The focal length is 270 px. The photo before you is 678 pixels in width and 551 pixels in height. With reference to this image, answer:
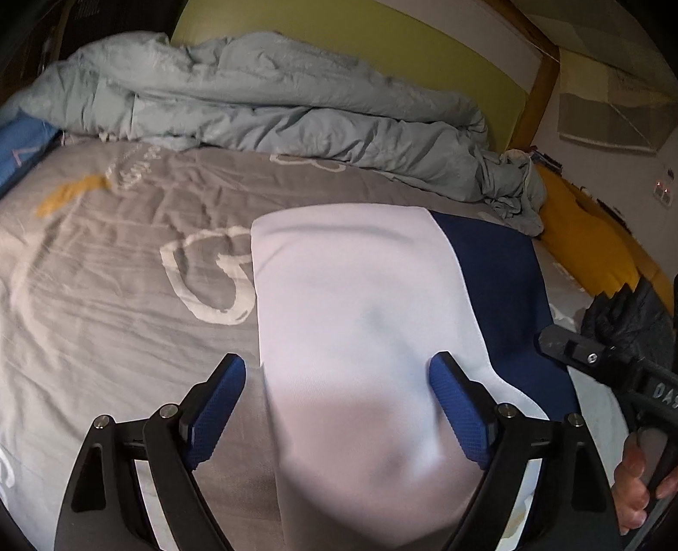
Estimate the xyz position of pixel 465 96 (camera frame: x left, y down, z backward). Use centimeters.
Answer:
(-42.7, -61.1, -67.7)

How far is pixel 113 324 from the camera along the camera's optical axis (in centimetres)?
14.0

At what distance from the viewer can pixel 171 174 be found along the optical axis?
0.337 meters

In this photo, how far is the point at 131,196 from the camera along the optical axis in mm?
265

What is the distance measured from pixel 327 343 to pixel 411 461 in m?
0.069

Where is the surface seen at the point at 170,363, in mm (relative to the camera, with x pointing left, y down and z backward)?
(109, 56, -140)

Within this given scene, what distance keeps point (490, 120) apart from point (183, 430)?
4.459 ft

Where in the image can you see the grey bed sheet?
(101, 295)

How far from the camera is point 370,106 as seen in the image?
0.502 metres

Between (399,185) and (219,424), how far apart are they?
0.555 m

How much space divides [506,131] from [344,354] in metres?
1.383

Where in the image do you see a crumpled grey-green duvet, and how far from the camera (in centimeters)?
(273, 109), 44.7 centimeters

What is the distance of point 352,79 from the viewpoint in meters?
0.461

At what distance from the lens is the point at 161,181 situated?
31.5 cm

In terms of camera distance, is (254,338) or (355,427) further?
(254,338)

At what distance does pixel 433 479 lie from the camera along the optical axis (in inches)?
3.38

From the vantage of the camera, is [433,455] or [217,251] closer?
[433,455]

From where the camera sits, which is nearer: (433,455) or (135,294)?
(433,455)

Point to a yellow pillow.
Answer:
[593, 243]

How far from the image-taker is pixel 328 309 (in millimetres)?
136
